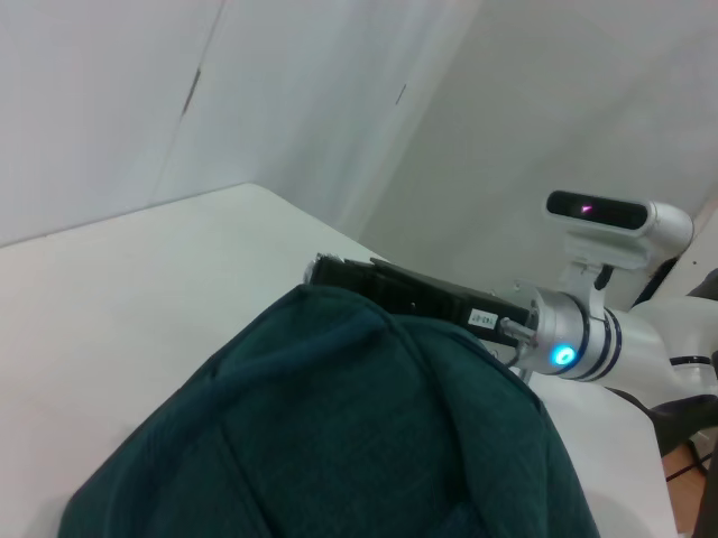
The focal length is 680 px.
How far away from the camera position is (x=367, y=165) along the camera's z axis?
1379 millimetres

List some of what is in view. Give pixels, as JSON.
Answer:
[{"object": "bag", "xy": [337, 425]}]

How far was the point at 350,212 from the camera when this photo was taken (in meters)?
1.489

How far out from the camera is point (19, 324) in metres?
0.454

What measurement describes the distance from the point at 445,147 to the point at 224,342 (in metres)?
1.167

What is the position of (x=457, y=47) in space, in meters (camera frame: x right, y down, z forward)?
(0.233, -0.500, 1.525)

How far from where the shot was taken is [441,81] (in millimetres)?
1573

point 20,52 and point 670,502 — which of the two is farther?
point 670,502

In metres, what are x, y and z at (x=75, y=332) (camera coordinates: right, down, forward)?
(-0.190, 0.041, 0.474)

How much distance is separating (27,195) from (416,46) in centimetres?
86.0

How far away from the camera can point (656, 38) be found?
1417 millimetres

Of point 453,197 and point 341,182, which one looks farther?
point 453,197

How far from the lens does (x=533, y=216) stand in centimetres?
157.2

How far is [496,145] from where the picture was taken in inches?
61.62

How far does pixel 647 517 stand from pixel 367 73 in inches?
28.20

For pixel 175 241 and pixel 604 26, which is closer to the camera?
pixel 175 241

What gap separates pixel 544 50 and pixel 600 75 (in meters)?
0.130

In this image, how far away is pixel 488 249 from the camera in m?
1.631
